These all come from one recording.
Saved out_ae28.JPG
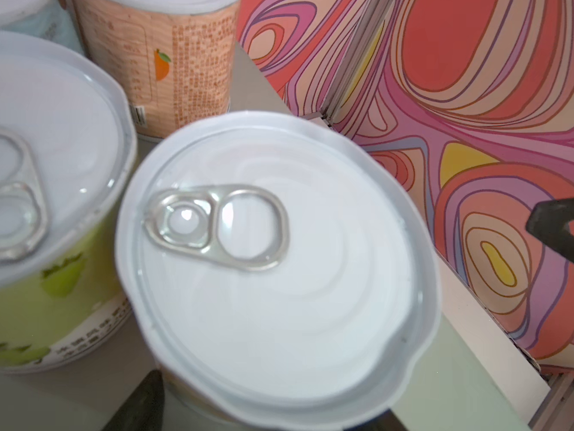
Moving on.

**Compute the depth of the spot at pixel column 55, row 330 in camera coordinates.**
about 6.9 cm

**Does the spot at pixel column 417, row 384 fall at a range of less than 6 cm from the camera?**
nope

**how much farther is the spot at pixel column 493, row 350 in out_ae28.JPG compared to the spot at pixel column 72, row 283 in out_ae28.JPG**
about 53.0 cm

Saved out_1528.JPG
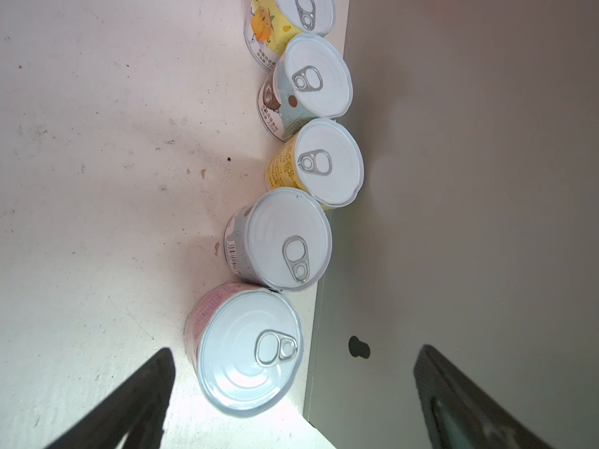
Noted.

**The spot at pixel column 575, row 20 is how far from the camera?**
about 13.3 cm

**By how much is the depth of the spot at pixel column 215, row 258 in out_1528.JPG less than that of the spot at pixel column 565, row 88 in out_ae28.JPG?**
27.5 cm

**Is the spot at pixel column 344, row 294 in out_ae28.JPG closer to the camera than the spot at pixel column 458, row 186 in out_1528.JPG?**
yep

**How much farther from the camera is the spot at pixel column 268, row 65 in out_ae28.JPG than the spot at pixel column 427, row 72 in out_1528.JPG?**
41.3 cm

